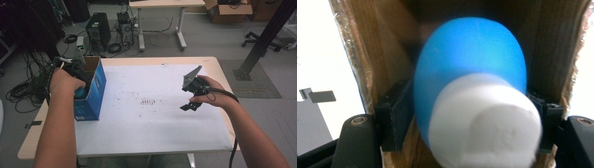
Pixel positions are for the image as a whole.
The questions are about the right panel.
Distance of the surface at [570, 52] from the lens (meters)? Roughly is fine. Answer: around 0.07 m
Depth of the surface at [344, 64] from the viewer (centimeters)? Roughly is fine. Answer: around 25 cm
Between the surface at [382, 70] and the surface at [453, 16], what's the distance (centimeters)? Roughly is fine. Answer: around 16 cm
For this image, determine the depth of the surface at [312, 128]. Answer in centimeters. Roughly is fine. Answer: around 32 cm
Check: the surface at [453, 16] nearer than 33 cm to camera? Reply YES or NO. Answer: YES
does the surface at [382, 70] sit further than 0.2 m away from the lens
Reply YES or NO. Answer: NO
